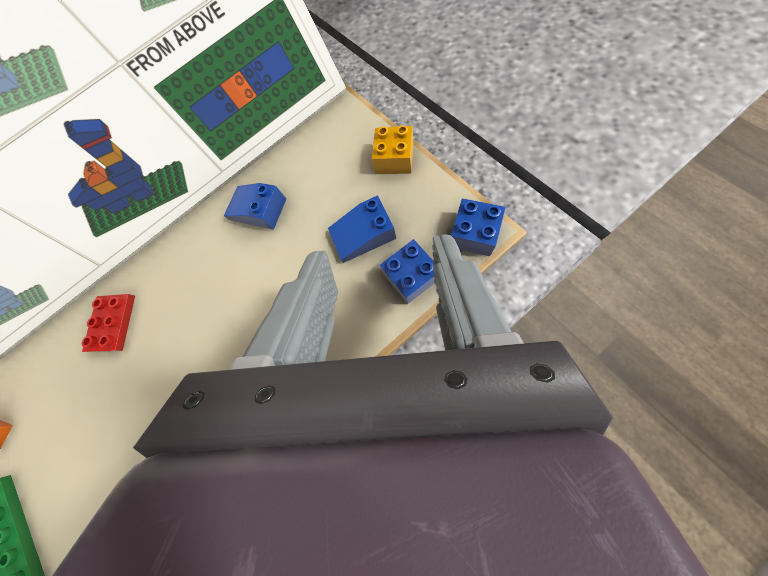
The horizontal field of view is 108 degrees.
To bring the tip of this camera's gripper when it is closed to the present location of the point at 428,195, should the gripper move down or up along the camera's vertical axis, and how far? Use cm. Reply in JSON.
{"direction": "up", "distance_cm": 6.5}

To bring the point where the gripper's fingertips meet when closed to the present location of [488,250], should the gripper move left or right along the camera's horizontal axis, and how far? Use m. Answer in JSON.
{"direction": "right", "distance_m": 0.077}

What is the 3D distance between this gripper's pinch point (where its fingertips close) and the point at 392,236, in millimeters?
72

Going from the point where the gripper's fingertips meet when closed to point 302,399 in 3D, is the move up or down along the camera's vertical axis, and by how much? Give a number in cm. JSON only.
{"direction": "down", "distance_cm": 3.7}

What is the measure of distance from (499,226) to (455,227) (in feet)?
0.099

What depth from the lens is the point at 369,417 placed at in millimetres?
56

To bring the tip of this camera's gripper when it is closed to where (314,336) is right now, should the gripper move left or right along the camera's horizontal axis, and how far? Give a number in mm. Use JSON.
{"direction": "left", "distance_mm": 28}

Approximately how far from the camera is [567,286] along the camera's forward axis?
108.2 cm

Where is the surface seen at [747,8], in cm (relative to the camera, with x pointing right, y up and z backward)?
(33.1, 25.4, -25.3)

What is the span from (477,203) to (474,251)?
1.37 inches

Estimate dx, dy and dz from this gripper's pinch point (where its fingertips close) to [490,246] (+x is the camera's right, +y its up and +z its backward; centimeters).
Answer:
(7.6, 1.7, -4.2)

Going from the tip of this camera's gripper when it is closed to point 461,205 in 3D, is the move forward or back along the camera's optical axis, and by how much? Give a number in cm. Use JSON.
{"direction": "forward", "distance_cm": 5.1}

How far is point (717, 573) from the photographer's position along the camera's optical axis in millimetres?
806

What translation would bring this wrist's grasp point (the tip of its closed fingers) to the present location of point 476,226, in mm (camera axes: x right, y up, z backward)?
(67, 32, -45)

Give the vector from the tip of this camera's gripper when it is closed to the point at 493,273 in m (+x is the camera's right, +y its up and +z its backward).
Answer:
(0.087, -0.001, -0.066)

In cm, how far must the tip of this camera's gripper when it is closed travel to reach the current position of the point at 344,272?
7.7

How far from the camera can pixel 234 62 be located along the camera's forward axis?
8.84 inches

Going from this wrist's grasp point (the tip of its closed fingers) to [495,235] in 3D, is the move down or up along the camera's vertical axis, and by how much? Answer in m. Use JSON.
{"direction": "up", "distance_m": 0.024}

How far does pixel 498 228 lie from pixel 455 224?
30 mm

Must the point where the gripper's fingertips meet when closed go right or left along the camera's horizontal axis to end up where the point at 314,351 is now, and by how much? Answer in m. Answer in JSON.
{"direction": "left", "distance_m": 0.027}
